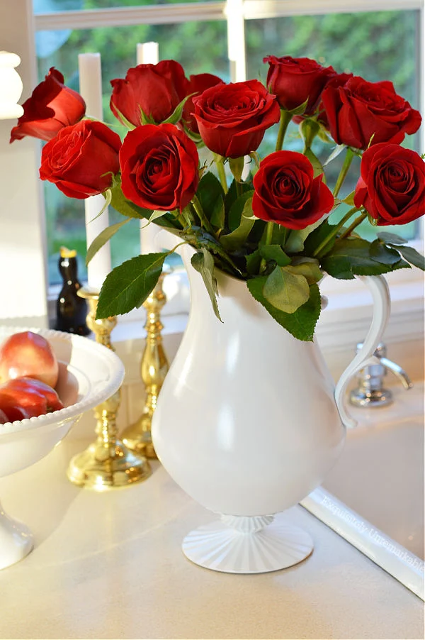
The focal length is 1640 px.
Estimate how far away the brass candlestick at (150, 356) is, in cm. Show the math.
Edges: (162, 273), (139, 454)
Physical size ~ 19.3 cm
Size in the image = sqrt((162 - 139)**2 + (454 - 273)**2) = 182 px
Depth = focal length * physical size / size in the image = 1640 * 19.3 / 182 = 173.9 cm
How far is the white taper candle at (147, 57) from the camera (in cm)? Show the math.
Edges: (147, 42), (147, 253)
Physical size ~ 21.4 cm
Size in the image = 253 - 42 = 211 px
Depth = focal length * physical size / size in the image = 1640 * 21.4 / 211 = 166.3 cm
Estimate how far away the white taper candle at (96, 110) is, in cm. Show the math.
Edges: (88, 52), (100, 287)
Physical size ~ 23.9 cm
Size in the image = sqrt((100 - 88)**2 + (287 - 52)**2) = 235 px
Depth = focal length * physical size / size in the image = 1640 * 23.9 / 235 = 166.8 cm
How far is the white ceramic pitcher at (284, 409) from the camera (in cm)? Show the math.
Edges: (241, 280), (196, 564)
Physical size ~ 25.2 cm
Size in the image = sqrt((241 - 196)**2 + (564 - 280)**2) = 288 px
Depth = focal length * physical size / size in the image = 1640 * 25.2 / 288 = 143.5 cm
